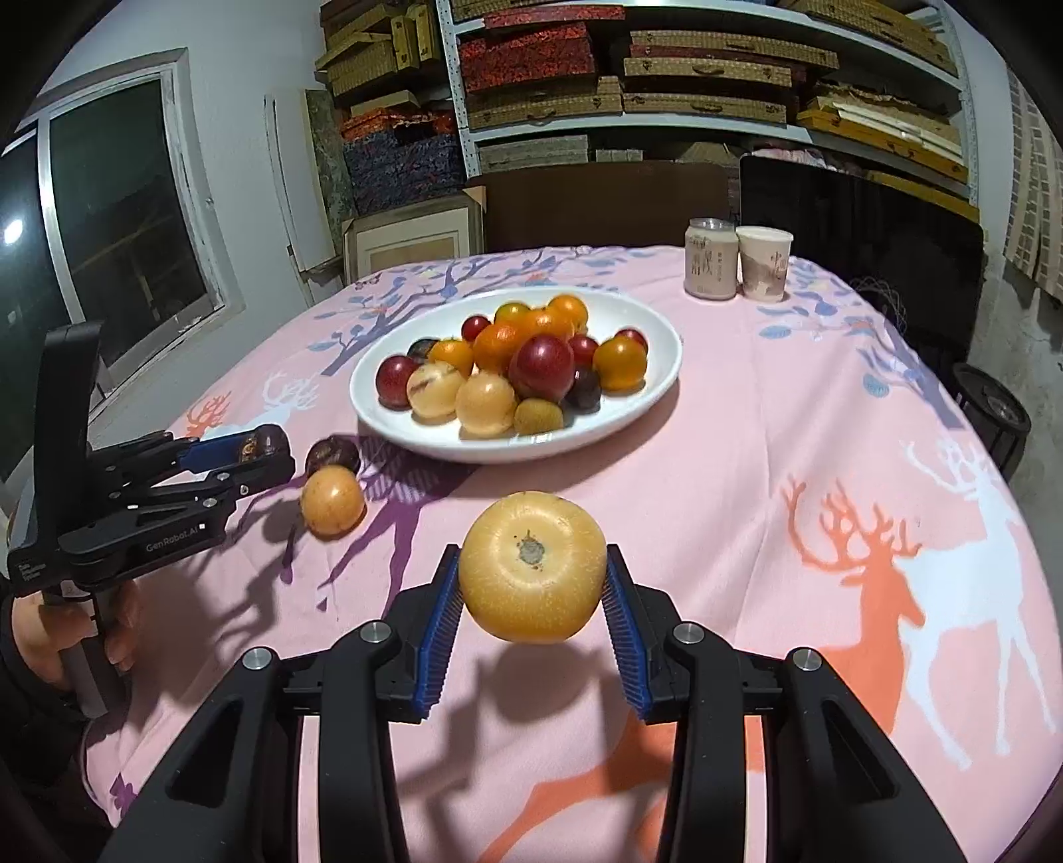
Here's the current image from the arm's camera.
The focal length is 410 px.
Estimate how far from the lens the dark purple fruit at 584,397 is. Answer: Roughly 26.1 cm from the viewpoint.
The paper cup at 762,247 and the large round orange-yellow fruit at 533,552: which is further from the camera? Answer: The paper cup.
Can you estimate how wide the large round orange-yellow fruit at 533,552 actually is? Answer: Roughly 4.0 cm.
How far into the scene is the white plate at 614,313, counting from the camera? Answer: Approximately 35.8 cm.
